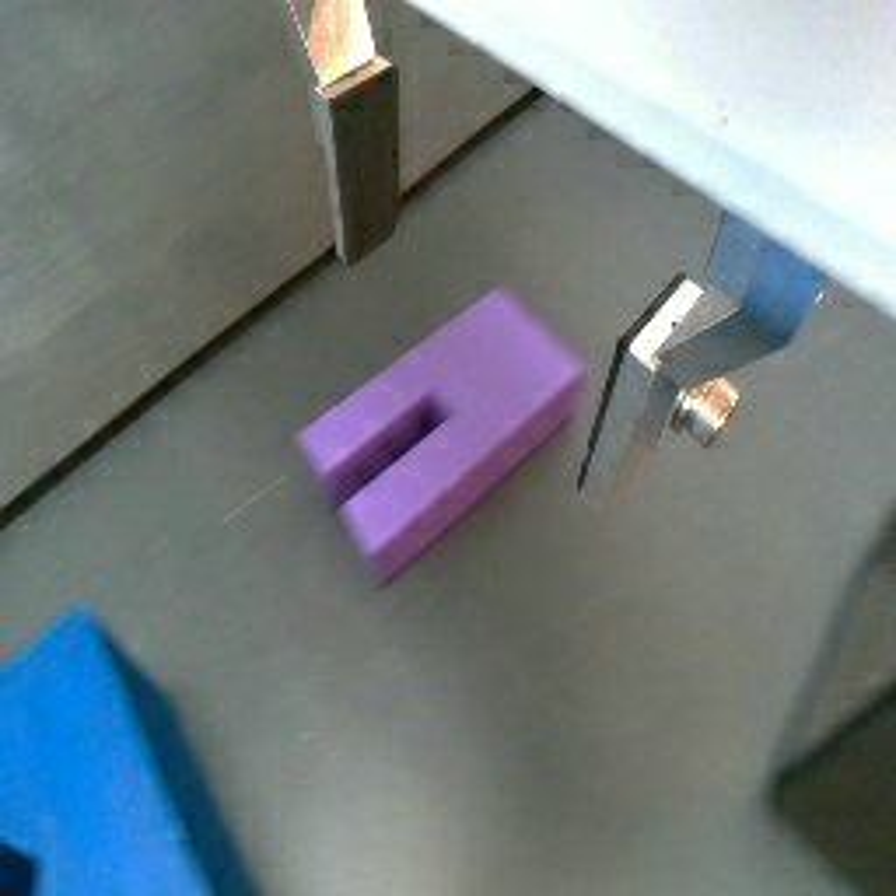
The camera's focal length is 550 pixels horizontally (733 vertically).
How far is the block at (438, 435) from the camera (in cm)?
20.5
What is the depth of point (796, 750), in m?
0.160
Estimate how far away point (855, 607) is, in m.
0.179
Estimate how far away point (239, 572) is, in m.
0.205
